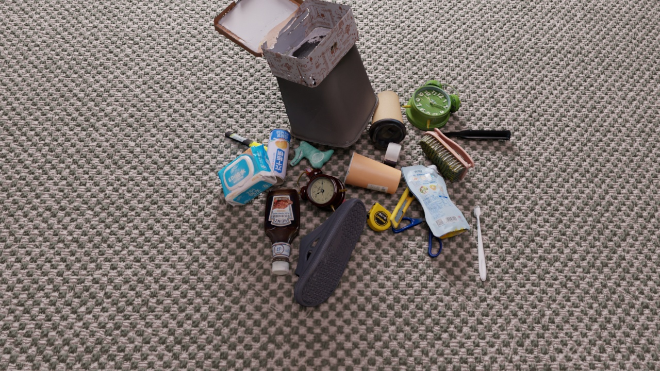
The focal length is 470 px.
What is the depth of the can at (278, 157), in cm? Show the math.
Edge pixels: (282, 129), (274, 185)
Actual size across the line of sight ≈ 13.6 cm
Size in pixels = √((282 − 274)² + (185 − 129)²) = 57 px
Depth = focal length × actual size / size in pixels = 470 × 13.6 / 57 = 112.1 cm
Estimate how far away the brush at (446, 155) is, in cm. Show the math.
Edge pixels: (424, 133), (465, 174)
Actual size across the line of sight ≈ 14.5 cm
Size in pixels = √((465 − 424)² + (174 − 133)²) = 58 px
Depth = focal length × actual size / size in pixels = 470 × 14.5 / 58 = 117.5 cm
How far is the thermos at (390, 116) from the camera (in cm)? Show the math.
Edge pixels: (384, 90), (397, 143)
Actual size across the line of sight ≈ 13.8 cm
Size in pixels = √((397 − 384)² + (143 − 90)²) = 55 px
Depth = focal length × actual size / size in pixels = 470 × 13.8 / 55 = 117.9 cm
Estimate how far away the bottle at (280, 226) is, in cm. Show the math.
Edge pixels: (282, 188), (282, 275)
Actual size across the line of sight ≈ 19.3 cm
Size in pixels = 275 − 188 = 87 px
Depth = focal length × actual size / size in pixels = 470 × 19.3 / 87 = 104.3 cm
